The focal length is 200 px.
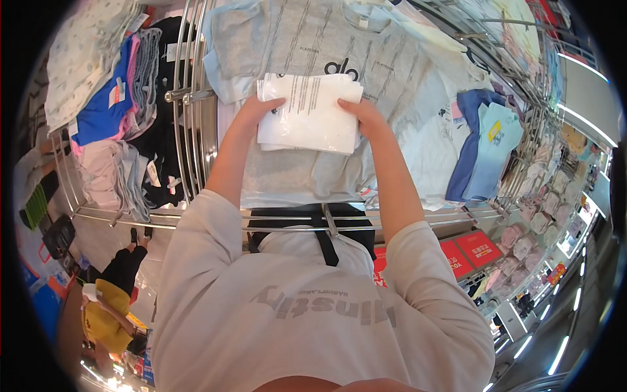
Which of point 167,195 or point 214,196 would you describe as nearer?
point 214,196

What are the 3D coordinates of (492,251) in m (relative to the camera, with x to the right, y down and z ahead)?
(2.344, 0.806, 1.870)

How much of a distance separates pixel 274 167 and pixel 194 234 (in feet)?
1.073

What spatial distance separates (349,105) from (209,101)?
36.3cm

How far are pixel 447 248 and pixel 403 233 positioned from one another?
2016 mm

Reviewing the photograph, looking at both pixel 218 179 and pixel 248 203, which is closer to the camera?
pixel 218 179

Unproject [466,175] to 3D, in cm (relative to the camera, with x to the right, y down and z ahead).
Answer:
(62.7, -7.3, 69.2)

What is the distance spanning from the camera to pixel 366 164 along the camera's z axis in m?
0.583

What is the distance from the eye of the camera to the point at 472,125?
1.843 ft

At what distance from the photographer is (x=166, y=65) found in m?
0.300

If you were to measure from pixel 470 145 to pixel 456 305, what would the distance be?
69.1 centimetres

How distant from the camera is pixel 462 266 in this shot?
5.330 ft

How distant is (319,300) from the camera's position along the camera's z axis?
0.263 meters

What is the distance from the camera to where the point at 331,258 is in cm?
46.6

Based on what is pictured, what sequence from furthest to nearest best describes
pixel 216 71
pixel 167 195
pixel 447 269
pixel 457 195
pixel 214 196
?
pixel 457 195
pixel 167 195
pixel 216 71
pixel 214 196
pixel 447 269

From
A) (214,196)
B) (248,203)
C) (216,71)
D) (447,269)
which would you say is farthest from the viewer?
(248,203)

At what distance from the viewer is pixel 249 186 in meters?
0.575

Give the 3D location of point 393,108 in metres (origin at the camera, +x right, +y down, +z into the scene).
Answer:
(0.205, -0.231, 0.494)

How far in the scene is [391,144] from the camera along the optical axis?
1.314 feet

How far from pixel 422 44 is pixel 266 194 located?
649mm

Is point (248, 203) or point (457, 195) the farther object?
point (457, 195)

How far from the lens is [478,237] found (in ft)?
6.687

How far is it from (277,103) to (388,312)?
0.463 metres
